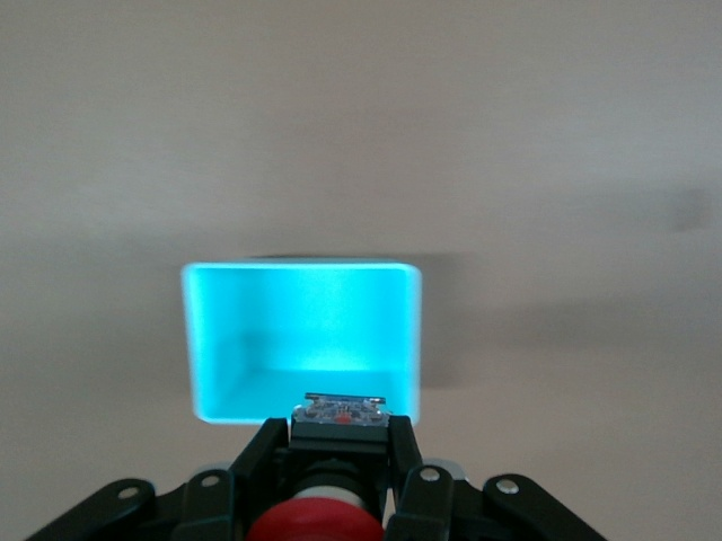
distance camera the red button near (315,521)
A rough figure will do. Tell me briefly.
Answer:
That's 101 millimetres.
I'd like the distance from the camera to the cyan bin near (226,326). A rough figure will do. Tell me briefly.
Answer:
The camera is 320 millimetres from the cyan bin near (226,326).
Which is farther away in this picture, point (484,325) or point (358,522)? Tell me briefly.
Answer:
point (484,325)
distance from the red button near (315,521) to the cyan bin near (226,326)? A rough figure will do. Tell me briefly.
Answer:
Somewhere around 237 millimetres.
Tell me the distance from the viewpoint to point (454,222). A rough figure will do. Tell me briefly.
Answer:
Depth: 330 millimetres.
